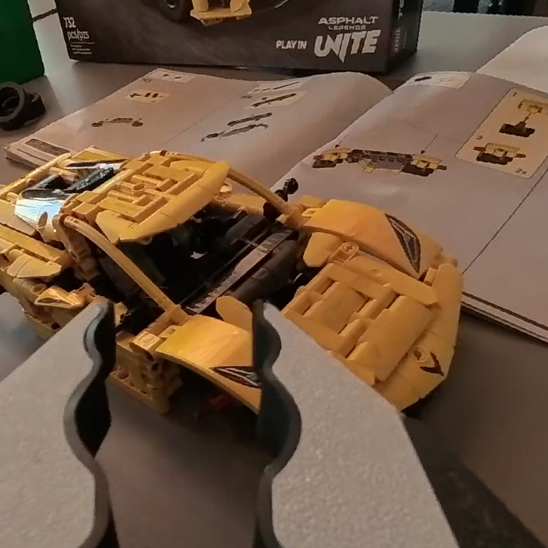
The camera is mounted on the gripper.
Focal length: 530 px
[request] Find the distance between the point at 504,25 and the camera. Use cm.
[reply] 55.3 centimeters
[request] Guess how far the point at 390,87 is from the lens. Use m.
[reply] 0.478 meters
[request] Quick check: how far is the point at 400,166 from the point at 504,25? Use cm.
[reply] 27.8 centimeters
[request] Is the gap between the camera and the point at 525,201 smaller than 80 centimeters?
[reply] yes
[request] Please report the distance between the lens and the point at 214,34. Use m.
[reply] 0.548 meters
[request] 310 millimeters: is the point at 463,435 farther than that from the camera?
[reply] no
